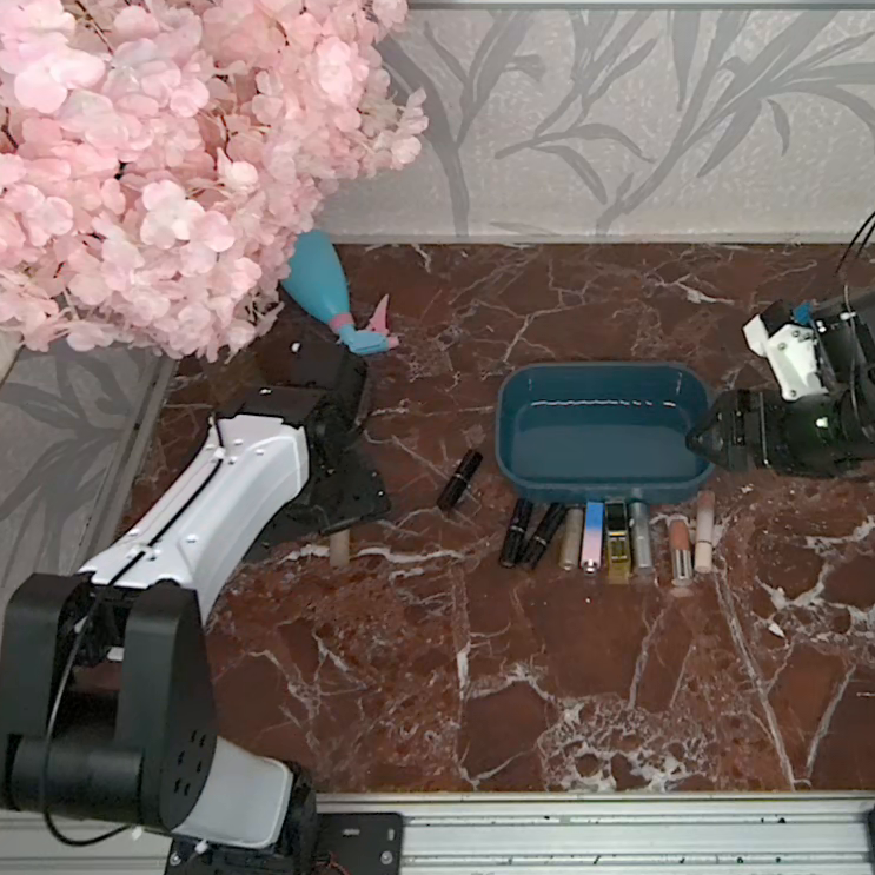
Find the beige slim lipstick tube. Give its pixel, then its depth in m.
(572, 517), 0.949 m
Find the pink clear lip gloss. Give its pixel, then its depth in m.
(678, 528), 0.944 m
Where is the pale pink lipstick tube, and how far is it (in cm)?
(706, 503), 96.6 cm
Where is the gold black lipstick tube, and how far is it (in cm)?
(620, 510), 94.6 cm
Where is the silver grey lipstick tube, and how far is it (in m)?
(640, 519), 0.945 m
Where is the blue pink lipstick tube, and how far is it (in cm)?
(594, 517), 94.3 cm
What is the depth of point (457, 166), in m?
1.18
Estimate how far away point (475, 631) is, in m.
0.88
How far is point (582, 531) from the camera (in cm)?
93.3
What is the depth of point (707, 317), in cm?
115.3
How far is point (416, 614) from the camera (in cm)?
89.6
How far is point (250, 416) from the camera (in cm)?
62.5
